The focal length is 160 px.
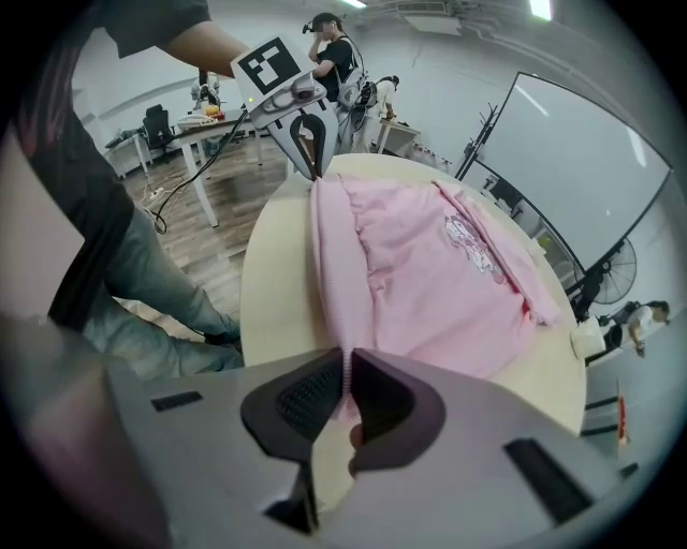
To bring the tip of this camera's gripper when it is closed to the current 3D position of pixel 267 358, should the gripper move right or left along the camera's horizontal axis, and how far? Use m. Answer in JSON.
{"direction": "left", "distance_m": 0.054}

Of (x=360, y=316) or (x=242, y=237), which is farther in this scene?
(x=242, y=237)

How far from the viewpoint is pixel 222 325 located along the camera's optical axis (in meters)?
0.539

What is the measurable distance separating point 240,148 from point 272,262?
3409 mm

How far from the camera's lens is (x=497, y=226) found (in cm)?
29.7

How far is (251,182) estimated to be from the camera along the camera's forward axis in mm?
1545

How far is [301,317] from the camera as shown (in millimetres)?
128

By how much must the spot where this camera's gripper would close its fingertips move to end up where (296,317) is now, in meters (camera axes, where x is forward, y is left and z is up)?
(0.021, 0.037, 0.014)

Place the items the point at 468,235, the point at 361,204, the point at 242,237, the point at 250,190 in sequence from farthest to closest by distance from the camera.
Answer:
the point at 250,190
the point at 242,237
the point at 468,235
the point at 361,204

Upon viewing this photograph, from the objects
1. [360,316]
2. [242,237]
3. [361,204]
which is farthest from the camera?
[242,237]

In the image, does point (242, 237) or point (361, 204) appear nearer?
point (361, 204)

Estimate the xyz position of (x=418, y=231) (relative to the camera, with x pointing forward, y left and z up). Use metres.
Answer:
(0.224, -0.100, 0.059)

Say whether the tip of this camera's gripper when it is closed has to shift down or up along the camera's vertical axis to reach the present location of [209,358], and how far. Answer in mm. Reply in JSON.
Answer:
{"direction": "down", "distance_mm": 251}

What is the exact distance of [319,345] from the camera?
11.9 cm

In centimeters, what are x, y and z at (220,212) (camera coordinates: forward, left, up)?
(120.5, 118.2, 53.5)

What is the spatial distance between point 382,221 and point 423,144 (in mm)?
3644

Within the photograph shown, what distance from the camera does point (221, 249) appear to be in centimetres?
101.2

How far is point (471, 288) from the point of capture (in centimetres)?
18.2

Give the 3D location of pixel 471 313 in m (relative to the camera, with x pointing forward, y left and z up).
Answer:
(0.159, -0.142, -0.050)

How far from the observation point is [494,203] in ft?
5.325

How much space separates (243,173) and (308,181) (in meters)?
2.169

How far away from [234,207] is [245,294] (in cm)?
163.8

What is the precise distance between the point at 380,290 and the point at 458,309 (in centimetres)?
9.5

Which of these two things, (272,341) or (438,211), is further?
(438,211)

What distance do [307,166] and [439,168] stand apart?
318.7 cm

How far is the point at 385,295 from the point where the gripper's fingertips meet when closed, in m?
0.071

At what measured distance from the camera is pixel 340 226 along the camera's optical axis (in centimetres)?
18.7
